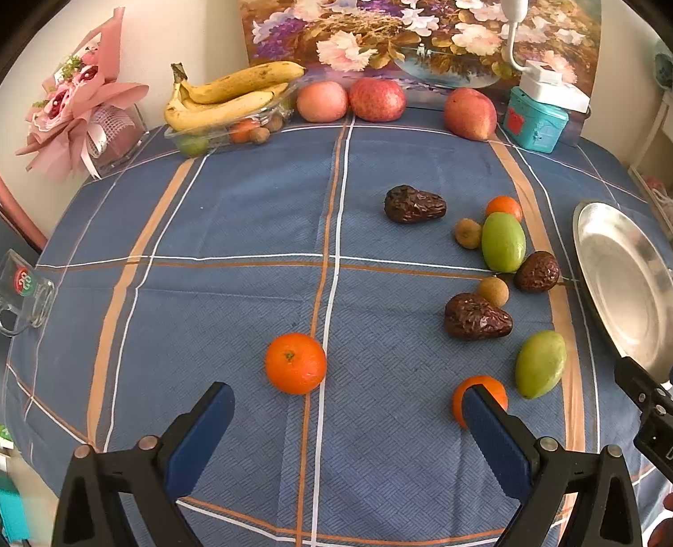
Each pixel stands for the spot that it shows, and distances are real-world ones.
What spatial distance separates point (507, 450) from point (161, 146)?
592 mm

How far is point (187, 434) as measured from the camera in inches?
2.49

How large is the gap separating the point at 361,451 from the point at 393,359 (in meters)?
0.066

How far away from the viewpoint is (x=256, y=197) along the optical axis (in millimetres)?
273

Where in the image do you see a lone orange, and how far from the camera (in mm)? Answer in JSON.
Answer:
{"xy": [295, 362], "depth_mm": 152}

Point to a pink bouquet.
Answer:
(78, 110)

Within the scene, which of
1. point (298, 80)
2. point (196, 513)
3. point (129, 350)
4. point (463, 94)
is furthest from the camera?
point (298, 80)

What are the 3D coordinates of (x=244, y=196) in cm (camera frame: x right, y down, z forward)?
(-9.8, -8.5, 27.7)

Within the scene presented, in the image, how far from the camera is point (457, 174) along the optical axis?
0.265m

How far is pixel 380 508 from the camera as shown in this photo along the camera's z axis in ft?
0.400

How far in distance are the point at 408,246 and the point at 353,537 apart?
22.3 cm

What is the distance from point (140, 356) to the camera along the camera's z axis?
19.0 cm

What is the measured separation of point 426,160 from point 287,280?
20.4cm

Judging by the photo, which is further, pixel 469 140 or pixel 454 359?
pixel 469 140

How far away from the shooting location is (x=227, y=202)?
0.903 feet

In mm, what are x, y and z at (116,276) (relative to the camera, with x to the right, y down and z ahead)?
(-255, -5, 242)

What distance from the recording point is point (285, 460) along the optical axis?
144 mm

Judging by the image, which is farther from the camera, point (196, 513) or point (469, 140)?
point (469, 140)

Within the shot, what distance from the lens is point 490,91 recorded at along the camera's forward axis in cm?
31.6

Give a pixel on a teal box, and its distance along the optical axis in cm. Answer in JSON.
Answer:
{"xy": [537, 124], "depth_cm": 26.5}
